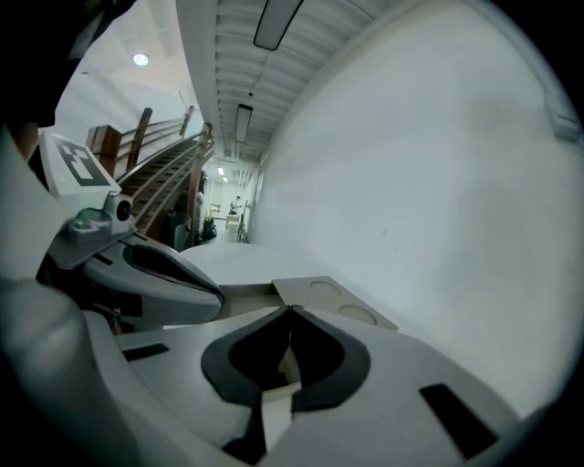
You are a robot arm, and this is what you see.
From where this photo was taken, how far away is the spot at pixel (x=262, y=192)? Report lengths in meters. 2.487 meters
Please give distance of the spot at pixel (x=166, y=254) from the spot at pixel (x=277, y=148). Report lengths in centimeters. 224.9 centimeters
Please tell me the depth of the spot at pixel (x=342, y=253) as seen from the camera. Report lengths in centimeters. 56.2 centimeters
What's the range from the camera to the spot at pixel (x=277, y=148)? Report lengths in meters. 1.883 meters
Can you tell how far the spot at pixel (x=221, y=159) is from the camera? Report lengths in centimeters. 331.0 centimeters
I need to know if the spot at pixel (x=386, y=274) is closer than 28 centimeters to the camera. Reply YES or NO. NO
